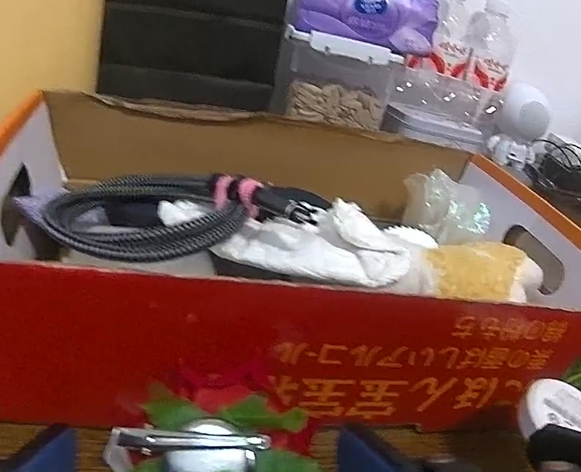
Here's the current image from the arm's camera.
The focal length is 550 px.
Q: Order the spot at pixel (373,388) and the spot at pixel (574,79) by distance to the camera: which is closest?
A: the spot at pixel (373,388)
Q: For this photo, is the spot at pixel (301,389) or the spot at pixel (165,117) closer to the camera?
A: the spot at pixel (301,389)
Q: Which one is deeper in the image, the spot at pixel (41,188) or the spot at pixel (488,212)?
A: the spot at pixel (488,212)
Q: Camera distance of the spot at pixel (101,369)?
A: 16.4 centimeters
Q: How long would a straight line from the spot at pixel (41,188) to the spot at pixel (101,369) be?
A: 17.0 centimeters
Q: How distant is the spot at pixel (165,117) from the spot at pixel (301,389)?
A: 23.1 centimeters
